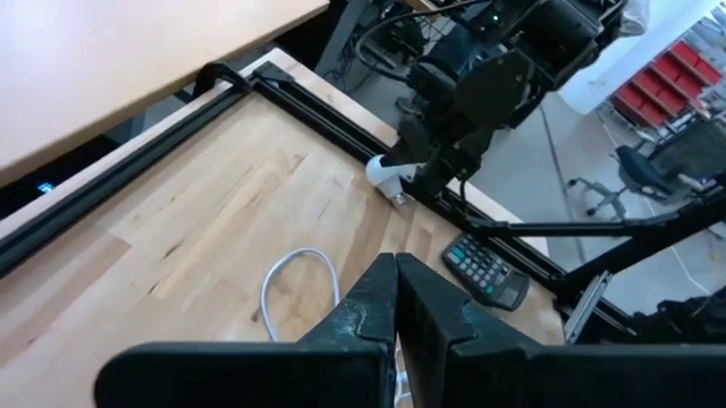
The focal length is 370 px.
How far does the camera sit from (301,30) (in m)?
2.367

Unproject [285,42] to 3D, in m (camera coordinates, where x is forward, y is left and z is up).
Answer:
(2.465, 0.542, 1.112)

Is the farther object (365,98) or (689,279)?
(689,279)

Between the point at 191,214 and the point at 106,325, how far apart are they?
0.153 meters

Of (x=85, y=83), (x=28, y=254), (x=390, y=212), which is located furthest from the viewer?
(x=390, y=212)

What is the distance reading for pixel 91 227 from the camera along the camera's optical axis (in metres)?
0.375

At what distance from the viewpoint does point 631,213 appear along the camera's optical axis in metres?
4.022

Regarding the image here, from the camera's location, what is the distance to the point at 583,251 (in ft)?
9.653

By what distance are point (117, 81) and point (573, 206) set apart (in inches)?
158.84

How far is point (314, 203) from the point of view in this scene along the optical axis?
56.6 cm

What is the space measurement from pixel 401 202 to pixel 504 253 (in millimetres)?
254

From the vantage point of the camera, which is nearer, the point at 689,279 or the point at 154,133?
the point at 154,133

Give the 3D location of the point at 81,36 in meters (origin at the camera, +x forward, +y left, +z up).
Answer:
(0.508, 0.398, 0.238)

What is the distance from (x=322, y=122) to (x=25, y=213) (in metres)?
0.443

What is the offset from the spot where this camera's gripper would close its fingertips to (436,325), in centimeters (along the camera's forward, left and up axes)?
(-4.4, -0.2, -0.2)

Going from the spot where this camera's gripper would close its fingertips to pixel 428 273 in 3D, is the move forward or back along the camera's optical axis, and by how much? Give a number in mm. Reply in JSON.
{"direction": "back", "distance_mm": 21}

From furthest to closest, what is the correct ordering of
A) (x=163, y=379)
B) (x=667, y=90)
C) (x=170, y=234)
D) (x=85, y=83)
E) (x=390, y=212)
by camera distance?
(x=667, y=90) → (x=390, y=212) → (x=85, y=83) → (x=170, y=234) → (x=163, y=379)

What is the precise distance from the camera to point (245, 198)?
502 millimetres

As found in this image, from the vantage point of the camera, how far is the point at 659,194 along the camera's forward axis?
330.7 cm

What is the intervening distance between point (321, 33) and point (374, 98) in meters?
0.722

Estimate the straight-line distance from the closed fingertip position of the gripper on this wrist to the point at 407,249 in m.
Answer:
0.510

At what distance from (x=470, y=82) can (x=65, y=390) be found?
1.462 ft

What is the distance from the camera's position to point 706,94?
4744 millimetres

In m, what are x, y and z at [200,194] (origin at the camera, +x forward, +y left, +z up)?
(0.469, 0.212, 0.017)

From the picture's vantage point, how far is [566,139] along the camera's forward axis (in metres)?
4.824

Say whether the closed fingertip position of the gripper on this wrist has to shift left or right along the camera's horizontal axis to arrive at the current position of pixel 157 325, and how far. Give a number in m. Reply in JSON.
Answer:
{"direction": "left", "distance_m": 0.212}

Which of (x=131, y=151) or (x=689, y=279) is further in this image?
(x=689, y=279)
